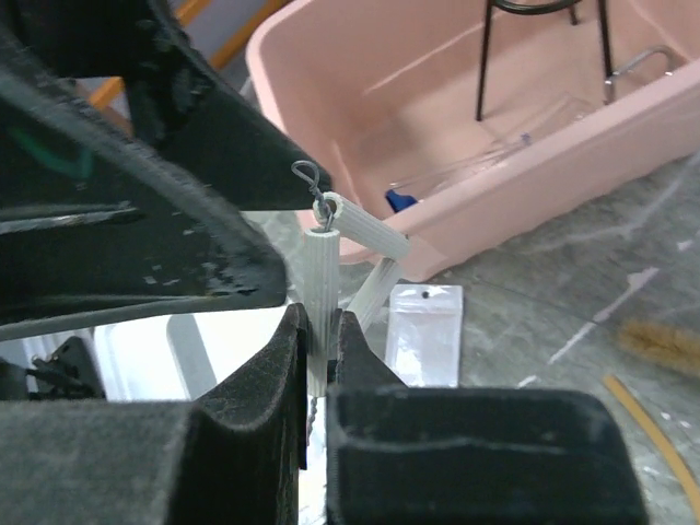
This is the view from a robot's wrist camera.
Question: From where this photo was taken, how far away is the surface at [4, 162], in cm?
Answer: 9.6

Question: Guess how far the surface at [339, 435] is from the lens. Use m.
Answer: 0.032

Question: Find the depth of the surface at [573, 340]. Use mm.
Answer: 336

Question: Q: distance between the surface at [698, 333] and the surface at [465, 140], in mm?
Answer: 227

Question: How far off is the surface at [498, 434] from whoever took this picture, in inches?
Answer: 1.3

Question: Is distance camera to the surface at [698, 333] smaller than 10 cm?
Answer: No.

